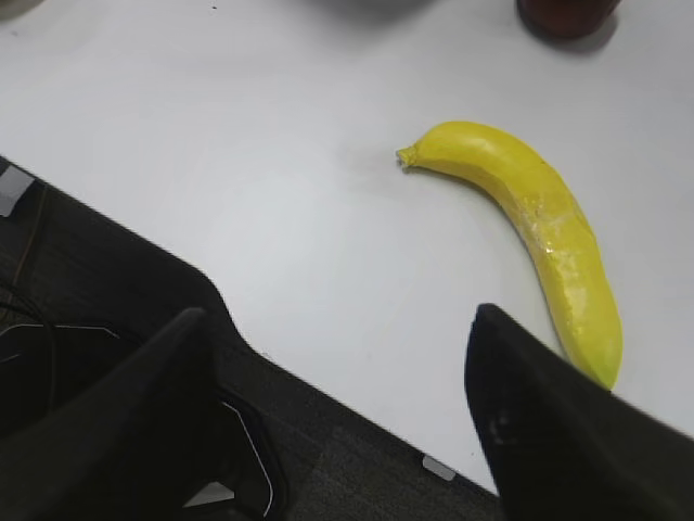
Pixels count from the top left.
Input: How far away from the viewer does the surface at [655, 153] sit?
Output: I'd estimate 343 mm.
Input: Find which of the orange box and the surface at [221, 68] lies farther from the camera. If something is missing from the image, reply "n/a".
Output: n/a
